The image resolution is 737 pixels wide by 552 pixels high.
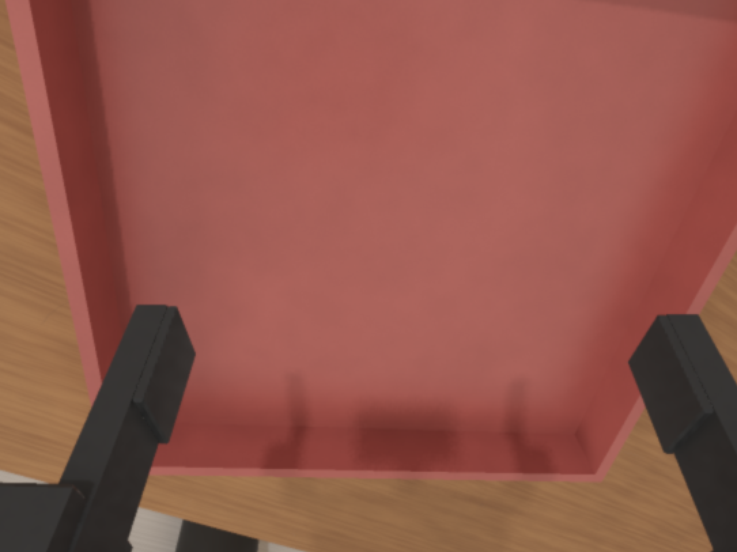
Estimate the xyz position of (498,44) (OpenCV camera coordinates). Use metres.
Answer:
(0.052, -0.092, 0.203)

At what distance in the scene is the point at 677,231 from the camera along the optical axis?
0.844 feet

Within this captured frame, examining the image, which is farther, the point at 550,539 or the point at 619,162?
the point at 550,539

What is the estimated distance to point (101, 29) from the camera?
0.624ft

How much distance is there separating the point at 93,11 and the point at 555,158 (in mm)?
195

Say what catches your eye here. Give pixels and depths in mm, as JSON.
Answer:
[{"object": "tray", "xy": [404, 178], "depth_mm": 232}]

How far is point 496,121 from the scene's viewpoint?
8.69 inches

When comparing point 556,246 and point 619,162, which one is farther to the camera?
point 556,246

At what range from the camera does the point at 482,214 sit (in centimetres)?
24.5

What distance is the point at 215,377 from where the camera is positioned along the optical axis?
0.949ft

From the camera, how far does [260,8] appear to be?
0.190m

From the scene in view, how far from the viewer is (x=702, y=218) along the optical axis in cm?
24.2

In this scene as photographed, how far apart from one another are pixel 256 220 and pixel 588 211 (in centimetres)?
15.8

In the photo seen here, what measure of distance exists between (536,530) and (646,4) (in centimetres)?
36.8

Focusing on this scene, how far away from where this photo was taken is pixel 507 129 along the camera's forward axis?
0.732 ft

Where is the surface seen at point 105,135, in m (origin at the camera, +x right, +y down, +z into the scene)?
(-0.108, -0.058, 0.212)

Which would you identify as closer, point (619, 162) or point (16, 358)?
point (619, 162)

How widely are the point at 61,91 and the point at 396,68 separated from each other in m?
0.124
